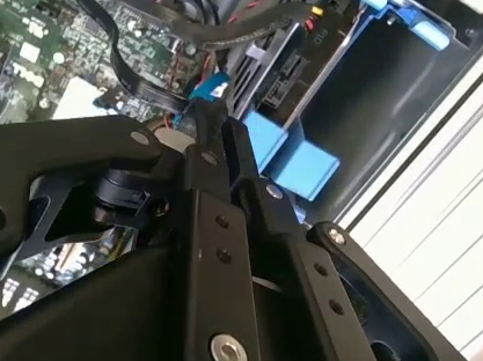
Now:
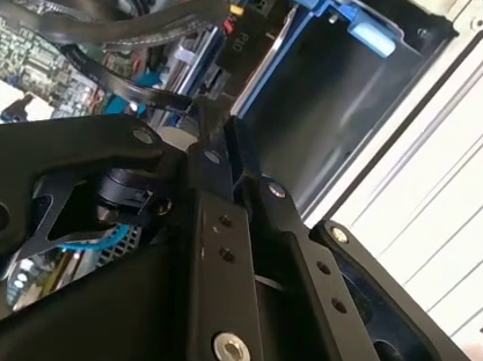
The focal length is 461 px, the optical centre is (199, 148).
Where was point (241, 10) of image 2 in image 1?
[321, 11]
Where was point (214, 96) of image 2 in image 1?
[290, 84]
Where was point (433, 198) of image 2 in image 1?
[468, 195]
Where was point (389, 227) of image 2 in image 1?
[426, 222]
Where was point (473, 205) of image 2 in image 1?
out of view
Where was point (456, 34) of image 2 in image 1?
out of view
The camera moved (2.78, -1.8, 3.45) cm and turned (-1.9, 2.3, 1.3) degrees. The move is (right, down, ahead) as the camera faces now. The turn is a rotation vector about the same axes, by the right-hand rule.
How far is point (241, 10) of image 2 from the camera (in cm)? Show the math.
In image 1: (321, 11)
Lens distortion: small
Without the rotation = (321, 11) rotated by (1.9, -2.3, -1.3) degrees = (299, -7)
Parallax in x = 299 − 241 = 58 px
Pixels from centre = 299 − 199 = 100 px
Depth = (focal length × move right − pixels from centre × move ahead) / parallax = (461 × 2.78 − 100 × 3.45) / 58 = (1281.58 − 345) / 58 = 936.58 / 58 = 16.1 cm
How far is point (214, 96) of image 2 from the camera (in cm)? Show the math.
In image 1: (290, 84)
Lens distortion: small
Without the rotation = (290, 84) rotated by (1.9, -2.3, -1.3) degrees = (270, 67)
Parallax in x = 270 − 214 = 56 px
Pixels from centre = 270 − 199 = 71 px
Depth = (focal length × move right − pixels from centre × move ahead) / parallax = (461 × 2.78 − 71 × 3.45) / 56 = (1281.58 − 244.95) / 56 = 1036.63 / 56 = 18.5 cm
